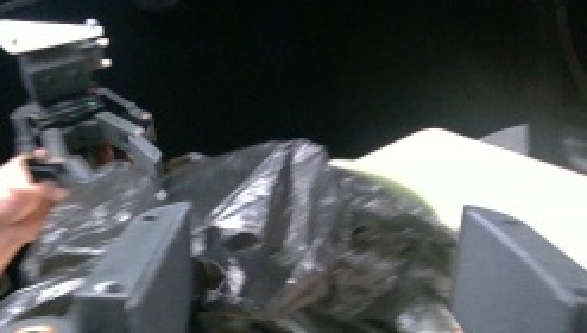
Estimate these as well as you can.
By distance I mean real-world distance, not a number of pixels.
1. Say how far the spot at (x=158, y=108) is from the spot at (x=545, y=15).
3.6 ft.
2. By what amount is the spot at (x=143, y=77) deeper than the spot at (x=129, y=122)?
2.5 ft.
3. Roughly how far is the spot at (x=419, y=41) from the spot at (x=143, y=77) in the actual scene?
2.5 ft.
